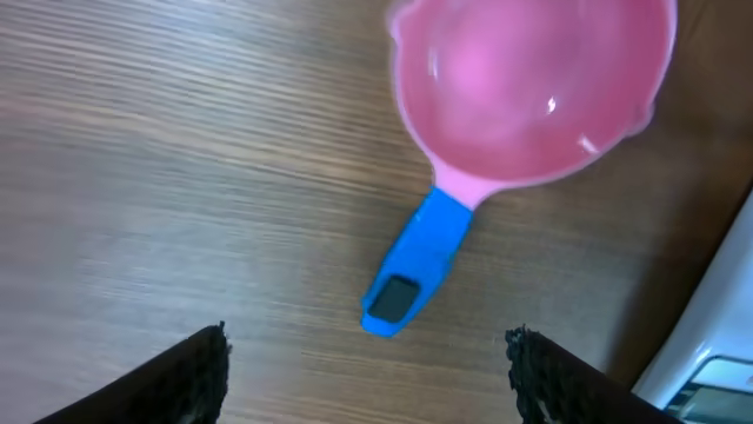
Tell me how to nudge the arm so it's aiming right at the scoop. A rough figure will do.
Answer: 6 centimetres right / 6 centimetres up
how far ahead along the gripper direction is the scoop
A rough figure will do.
Answer: ~8 centimetres
